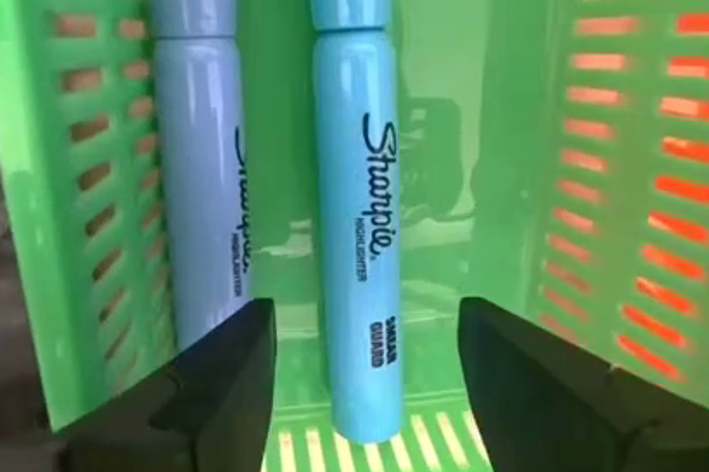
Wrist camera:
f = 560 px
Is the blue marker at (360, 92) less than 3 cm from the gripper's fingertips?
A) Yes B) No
B) No
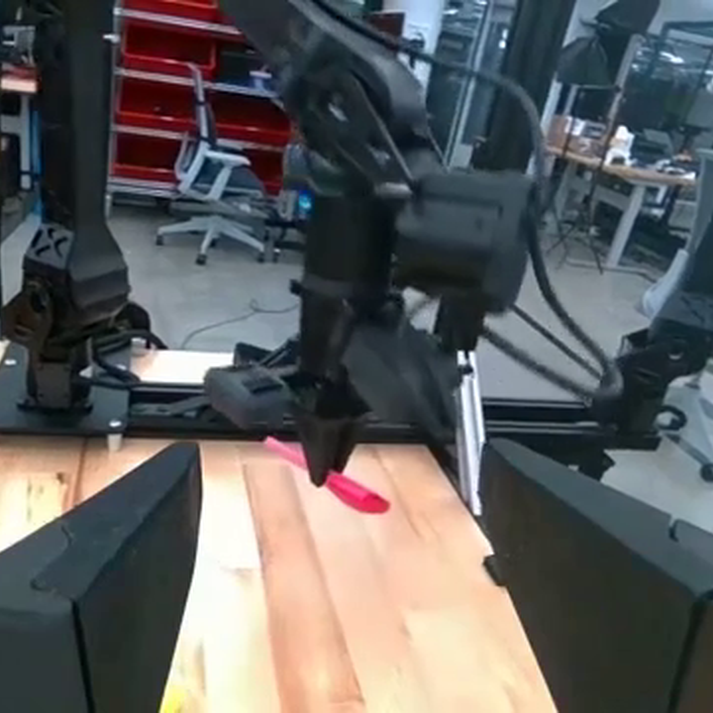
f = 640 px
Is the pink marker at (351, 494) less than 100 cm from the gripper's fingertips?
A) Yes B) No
A) Yes
